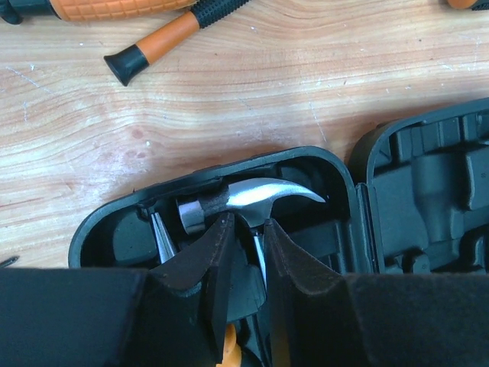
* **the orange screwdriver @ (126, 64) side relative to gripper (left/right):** left
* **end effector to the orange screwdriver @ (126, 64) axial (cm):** 5.1
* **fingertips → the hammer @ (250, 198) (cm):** 1.3
